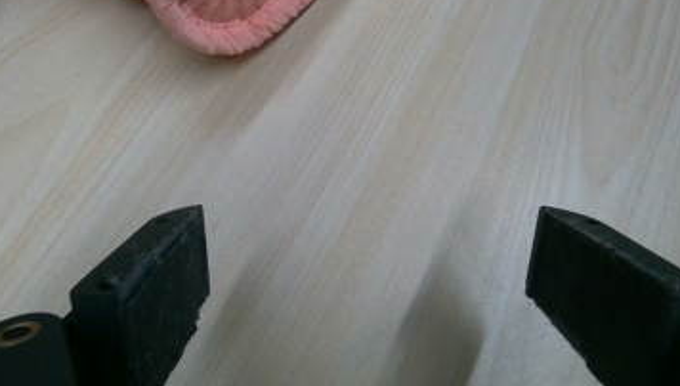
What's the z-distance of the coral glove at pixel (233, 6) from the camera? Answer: About 13.3 centimeters
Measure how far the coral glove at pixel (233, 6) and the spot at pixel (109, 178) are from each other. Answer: About 6.7 centimeters
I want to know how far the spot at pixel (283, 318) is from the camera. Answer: About 11.4 centimeters
